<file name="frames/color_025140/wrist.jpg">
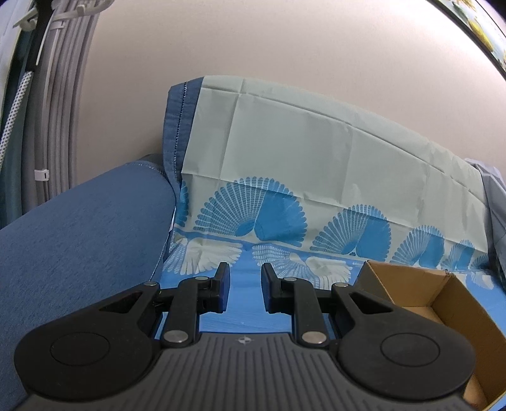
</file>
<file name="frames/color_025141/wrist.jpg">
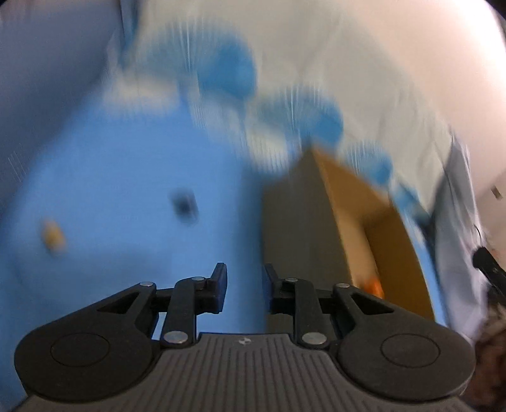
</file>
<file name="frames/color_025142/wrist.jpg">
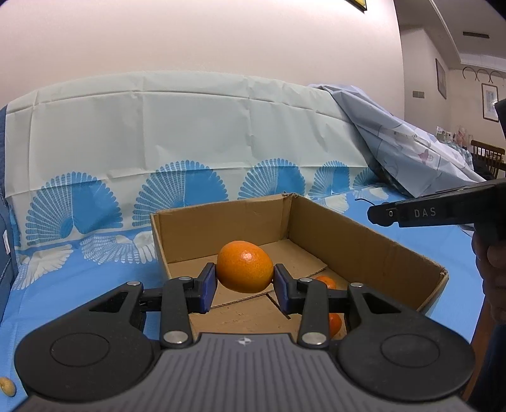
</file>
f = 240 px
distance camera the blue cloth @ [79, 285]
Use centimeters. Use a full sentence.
The camera is separated from the blue cloth @ [79, 285] by 34.6cm.

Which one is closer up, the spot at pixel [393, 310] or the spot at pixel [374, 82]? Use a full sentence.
From the camera's viewpoint, the closer of the spot at pixel [393, 310] and the spot at pixel [374, 82] is the spot at pixel [393, 310].

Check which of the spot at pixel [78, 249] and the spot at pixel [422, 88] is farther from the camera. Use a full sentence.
Depth comparison of the spot at pixel [78, 249] and the spot at pixel [422, 88]: the farther is the spot at pixel [422, 88].

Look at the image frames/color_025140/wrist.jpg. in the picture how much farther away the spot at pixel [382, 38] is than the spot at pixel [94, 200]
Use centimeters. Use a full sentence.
The camera's distance to the spot at pixel [382, 38] is greater than its distance to the spot at pixel [94, 200] by 28.3cm.

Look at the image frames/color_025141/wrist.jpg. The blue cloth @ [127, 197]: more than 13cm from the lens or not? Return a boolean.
true

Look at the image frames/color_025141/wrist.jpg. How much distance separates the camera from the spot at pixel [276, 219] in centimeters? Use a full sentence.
As far as I can tell, the spot at pixel [276, 219] is 35.6cm from the camera.

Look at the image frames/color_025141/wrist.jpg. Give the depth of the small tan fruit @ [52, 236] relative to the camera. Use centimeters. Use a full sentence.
The small tan fruit @ [52, 236] is at a depth of 19.0cm.

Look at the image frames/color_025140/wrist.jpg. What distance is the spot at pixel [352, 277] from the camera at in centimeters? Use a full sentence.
From where the picture was taken, the spot at pixel [352, 277] is about 53.6cm away.

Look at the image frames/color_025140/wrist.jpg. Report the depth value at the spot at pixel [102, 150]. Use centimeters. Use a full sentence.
From the lens, the spot at pixel [102, 150] is about 70.6cm away.

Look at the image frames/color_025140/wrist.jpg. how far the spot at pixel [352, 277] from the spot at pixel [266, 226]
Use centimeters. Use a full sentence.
The spot at pixel [352, 277] and the spot at pixel [266, 226] are 26.1cm apart.

